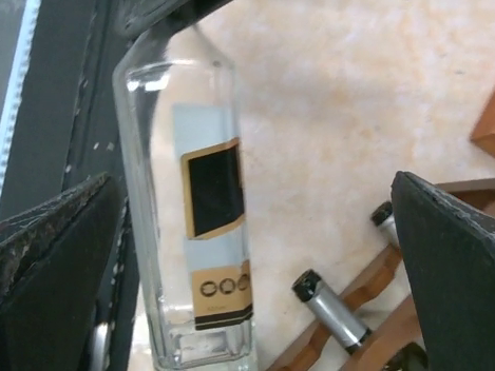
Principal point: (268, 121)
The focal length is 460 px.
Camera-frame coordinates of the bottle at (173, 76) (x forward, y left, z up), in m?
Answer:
0.245, 0.051, 0.024
